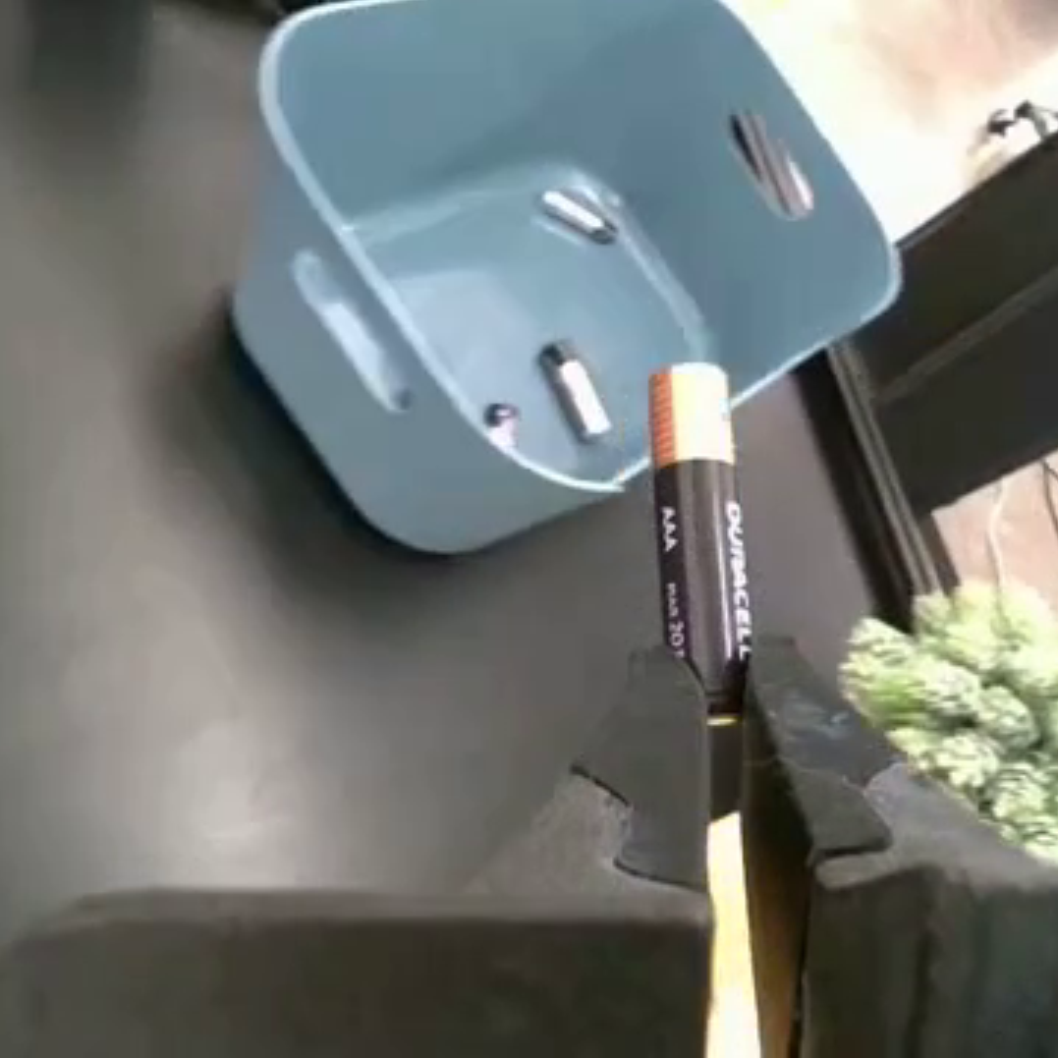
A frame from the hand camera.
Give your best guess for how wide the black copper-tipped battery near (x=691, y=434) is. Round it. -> 1 centimetre
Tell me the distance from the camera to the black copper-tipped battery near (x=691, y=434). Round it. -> 12 centimetres
